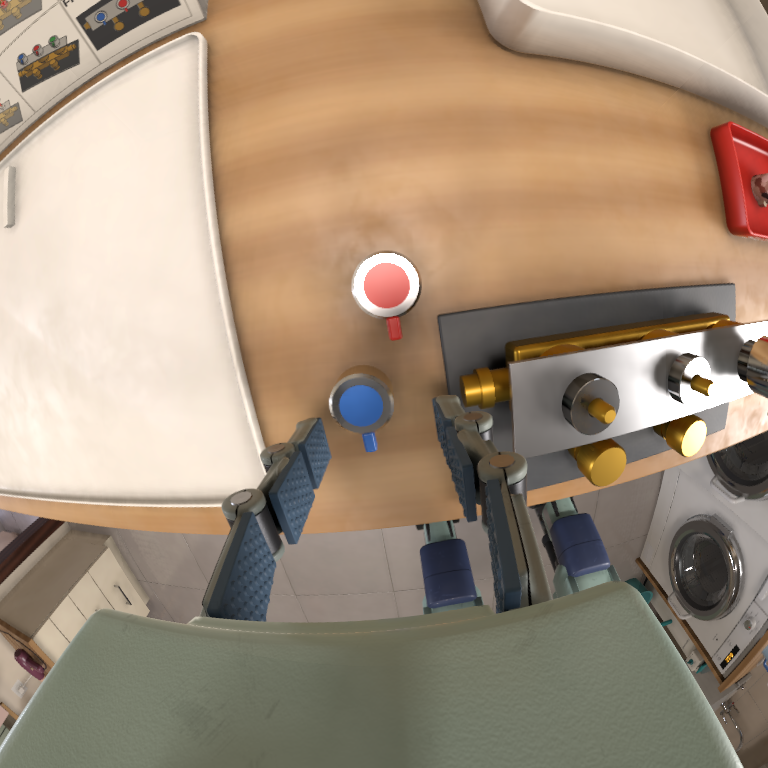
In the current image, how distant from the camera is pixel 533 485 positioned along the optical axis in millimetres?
265

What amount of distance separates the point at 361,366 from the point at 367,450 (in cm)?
5.7

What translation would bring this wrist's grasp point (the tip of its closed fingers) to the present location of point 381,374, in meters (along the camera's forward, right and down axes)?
(0.071, 0.001, -0.035)

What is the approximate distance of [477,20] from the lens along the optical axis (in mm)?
169

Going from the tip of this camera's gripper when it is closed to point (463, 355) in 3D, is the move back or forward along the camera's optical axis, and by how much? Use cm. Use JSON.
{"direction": "forward", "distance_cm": 6.9}

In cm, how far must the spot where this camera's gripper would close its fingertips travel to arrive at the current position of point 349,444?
10.1

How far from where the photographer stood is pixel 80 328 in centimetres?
23.6

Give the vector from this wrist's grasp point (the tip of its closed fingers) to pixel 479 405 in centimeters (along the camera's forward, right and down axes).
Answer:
(6.4, 6.6, -1.5)

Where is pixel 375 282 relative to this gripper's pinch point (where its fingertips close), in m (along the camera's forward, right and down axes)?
(0.038, -0.003, -0.089)

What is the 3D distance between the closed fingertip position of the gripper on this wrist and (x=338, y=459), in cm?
10.9

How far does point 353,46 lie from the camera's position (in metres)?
0.18

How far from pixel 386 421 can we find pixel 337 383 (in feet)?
0.13

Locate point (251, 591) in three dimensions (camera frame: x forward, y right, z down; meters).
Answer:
(0.085, -0.038, 0.059)

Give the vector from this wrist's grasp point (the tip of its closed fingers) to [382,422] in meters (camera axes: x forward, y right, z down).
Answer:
(0.063, 0.002, -0.004)

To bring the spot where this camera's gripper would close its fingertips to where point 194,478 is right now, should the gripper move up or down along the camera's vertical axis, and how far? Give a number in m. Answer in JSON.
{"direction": "down", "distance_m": 0.052}

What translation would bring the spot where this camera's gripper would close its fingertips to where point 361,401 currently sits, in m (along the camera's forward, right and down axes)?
(0.059, -0.012, -0.018)

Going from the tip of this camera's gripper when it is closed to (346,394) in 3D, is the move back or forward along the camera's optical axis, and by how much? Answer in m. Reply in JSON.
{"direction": "forward", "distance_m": 0.058}

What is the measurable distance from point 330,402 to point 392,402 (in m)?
0.04

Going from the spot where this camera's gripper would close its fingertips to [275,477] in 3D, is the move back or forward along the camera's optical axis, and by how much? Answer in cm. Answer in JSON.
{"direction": "back", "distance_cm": 3.9}

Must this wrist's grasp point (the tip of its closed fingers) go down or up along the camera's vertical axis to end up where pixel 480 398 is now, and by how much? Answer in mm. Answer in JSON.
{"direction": "up", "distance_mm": 20}
